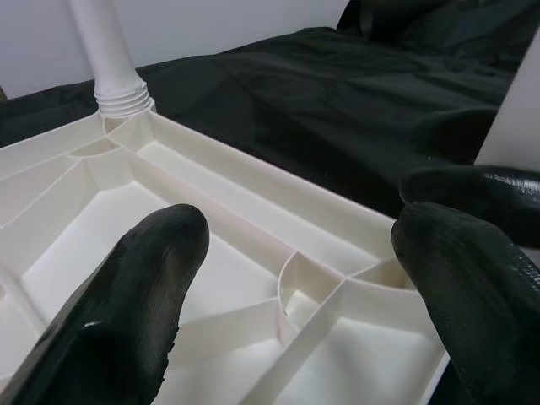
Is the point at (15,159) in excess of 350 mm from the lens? No.
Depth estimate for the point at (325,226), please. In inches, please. 8.2 in.
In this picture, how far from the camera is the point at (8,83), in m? 0.406 m.
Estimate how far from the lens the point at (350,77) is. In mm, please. 428 mm.
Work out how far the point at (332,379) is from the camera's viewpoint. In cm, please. 13.5 cm.
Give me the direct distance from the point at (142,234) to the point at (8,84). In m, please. 0.463 m.
